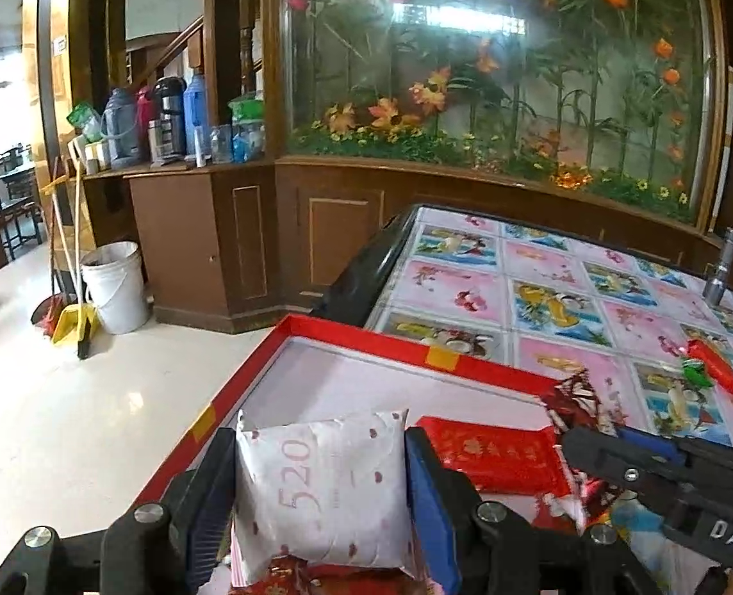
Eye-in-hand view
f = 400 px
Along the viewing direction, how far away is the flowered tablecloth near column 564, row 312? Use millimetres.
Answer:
Maybe 464 mm.
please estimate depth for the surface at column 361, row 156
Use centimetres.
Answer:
Looks like 141.5 cm.
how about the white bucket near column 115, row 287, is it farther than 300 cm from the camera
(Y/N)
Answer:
N
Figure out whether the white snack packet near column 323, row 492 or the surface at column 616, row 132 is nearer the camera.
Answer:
Looks like the white snack packet near column 323, row 492.
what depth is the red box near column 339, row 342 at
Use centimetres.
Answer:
Somewhere near 33.5 cm.
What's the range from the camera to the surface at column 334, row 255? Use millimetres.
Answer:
Around 1567 mm.
